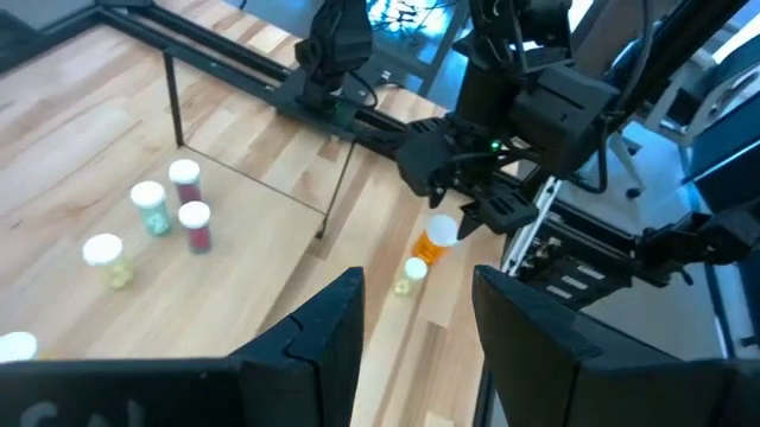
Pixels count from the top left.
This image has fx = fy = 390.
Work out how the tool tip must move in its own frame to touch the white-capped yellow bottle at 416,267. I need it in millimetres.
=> right: 26 millimetres, down: 152 millimetres, forward: 304 millimetres
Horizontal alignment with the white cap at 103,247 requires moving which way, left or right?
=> left
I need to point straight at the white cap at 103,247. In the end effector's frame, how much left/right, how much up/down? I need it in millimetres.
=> left: 243 millimetres, down: 76 millimetres
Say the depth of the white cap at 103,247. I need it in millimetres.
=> 316 millimetres
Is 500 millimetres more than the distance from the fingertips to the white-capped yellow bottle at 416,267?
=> yes
